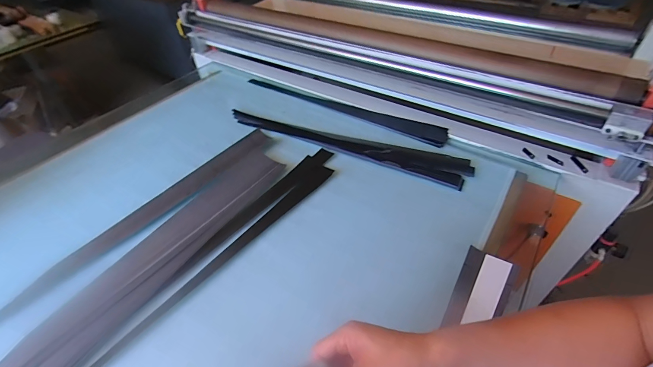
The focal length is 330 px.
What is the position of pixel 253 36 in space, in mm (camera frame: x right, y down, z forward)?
(-283, -571, 1282)

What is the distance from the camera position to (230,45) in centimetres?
137.9

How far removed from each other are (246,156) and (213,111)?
282 millimetres

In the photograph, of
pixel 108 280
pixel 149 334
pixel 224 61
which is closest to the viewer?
pixel 149 334

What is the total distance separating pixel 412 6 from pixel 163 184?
1.26m

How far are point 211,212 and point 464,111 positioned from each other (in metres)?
0.74

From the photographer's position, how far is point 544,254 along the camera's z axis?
1.05 m

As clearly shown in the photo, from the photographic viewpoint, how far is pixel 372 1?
1.54 m

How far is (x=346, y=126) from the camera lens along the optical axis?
1.09m

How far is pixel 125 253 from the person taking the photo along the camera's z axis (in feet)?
2.35

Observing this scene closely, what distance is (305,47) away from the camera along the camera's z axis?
45.37 inches

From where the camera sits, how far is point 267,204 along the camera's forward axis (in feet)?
2.68

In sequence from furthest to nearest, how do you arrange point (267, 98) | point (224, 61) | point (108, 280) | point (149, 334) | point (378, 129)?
point (224, 61)
point (267, 98)
point (378, 129)
point (108, 280)
point (149, 334)

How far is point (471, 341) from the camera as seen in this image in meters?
0.34

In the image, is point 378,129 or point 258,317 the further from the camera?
point 378,129

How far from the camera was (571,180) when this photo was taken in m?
0.88

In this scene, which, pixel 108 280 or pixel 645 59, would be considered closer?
pixel 108 280

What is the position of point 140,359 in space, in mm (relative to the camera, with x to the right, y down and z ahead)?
(-323, 307, 574)

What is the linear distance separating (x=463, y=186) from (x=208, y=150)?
74.2 centimetres

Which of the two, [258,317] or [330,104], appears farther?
[330,104]

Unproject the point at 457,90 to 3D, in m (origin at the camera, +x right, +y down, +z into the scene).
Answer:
(0.361, -0.255, 0.910)

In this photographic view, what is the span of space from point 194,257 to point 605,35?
4.940 ft

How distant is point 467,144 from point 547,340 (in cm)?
72.0
